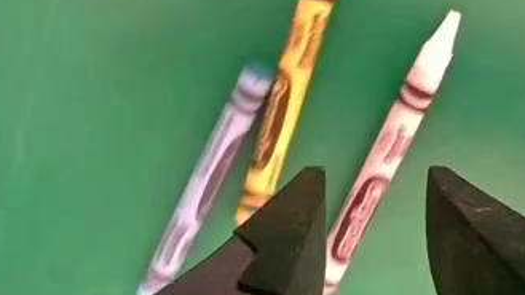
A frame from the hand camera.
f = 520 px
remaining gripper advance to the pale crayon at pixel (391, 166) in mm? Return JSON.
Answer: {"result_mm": 31}
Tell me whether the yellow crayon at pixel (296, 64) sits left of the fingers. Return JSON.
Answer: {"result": true}
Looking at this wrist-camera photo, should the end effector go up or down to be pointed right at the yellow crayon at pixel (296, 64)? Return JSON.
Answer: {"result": "up"}
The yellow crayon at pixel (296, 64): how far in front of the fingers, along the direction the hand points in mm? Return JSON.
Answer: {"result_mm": 33}
